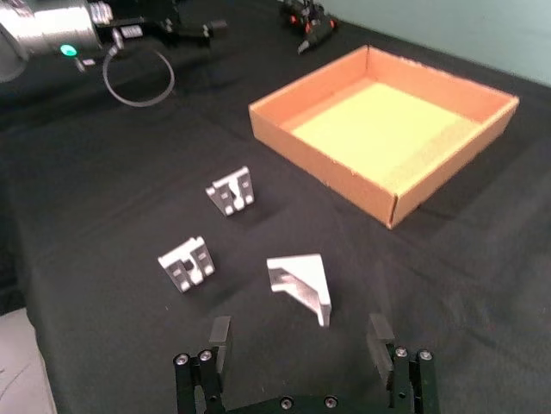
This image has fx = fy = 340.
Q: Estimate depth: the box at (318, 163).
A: Approximately 32.8 cm.
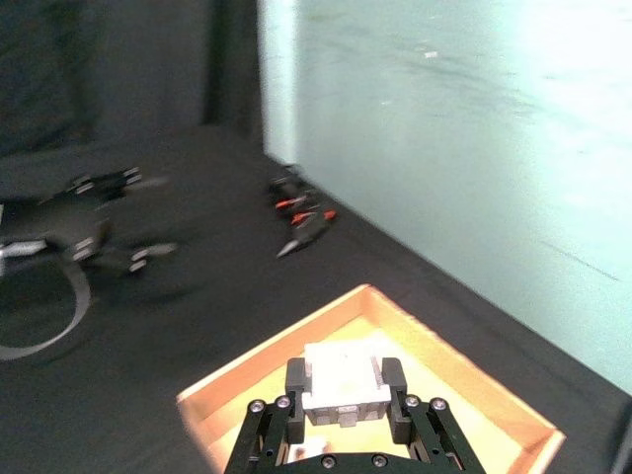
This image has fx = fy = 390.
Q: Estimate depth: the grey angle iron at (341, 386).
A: Approximately 14.8 cm.
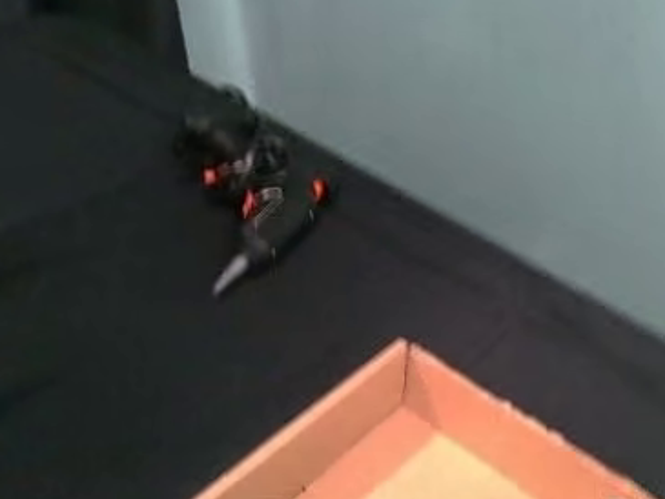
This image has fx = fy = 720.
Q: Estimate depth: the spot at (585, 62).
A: Approximately 64.7 cm.
